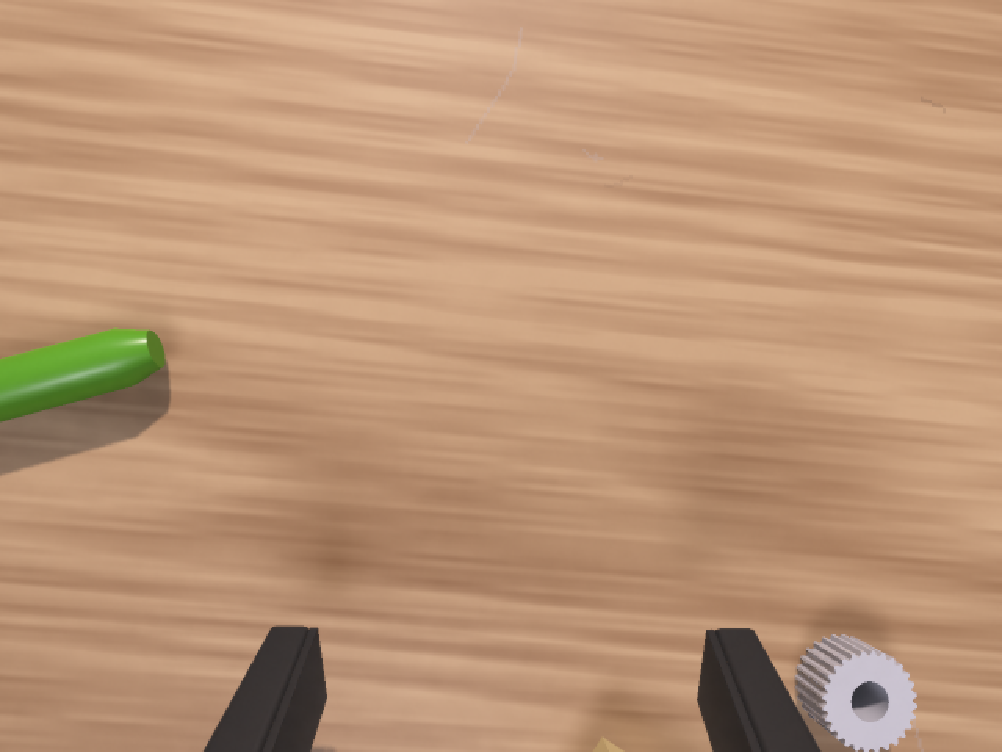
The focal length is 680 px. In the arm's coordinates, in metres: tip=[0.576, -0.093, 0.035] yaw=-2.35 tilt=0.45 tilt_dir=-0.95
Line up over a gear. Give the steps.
Gear: pixel (871, 702)
Spot straight below the gripper: (501, 622)
Error right in the image ≈ 0.085 m
Error up in the image ≈ -0.017 m
Image right, in the arm's axes = (cos(yaw), sin(yaw)) = (cos(-2.35), sin(-2.35)) = (-0.703, -0.711)
Image up, in the arm's axes = (-sin(yaw), cos(yaw)) = (0.711, -0.703)
Move = error right × image right + error up × image up = 0.085 × (-0.703, -0.711) + (-0.017) × (0.711, -0.703) = (-0.072, -0.048) m
Target = tip + move = (0.576, -0.093) + (-0.072, -0.048) = (0.504, -0.141) m
Length of the move = √((-0.072)² + (-0.048)²) = 0.087 m
Already lined up (within 0.02 m)? 0.087 ≥ 0.02, so no
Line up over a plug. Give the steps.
Plug: pixel (77, 370)
Spot straight below the gripper: (501, 622)
Error right in the image ≈ -0.090 m
Error up in the image ≈ 0.057 m
Image right, in the arm's axes = (cos(yaw), sin(yaw)) = (cos(-2.35), sin(-2.35)) = (-0.703, -0.711)
Image up, in the arm's axes = (-sin(yaw), cos(yaw)) = (0.711, -0.703)
Move = error right × image right + error up × image up = -0.090 × (-0.703, -0.711) + 0.057 × (0.711, -0.703) = (0.104, 0.024) m
Target = tip + move = (0.576, -0.093) + (0.104, 0.024) = (0.680, -0.069) m
Length of the move = √(0.104² + 0.024²) = 0.107 m
Already lined up (within 0.02 m)? 0.107 ≥ 0.02, so no
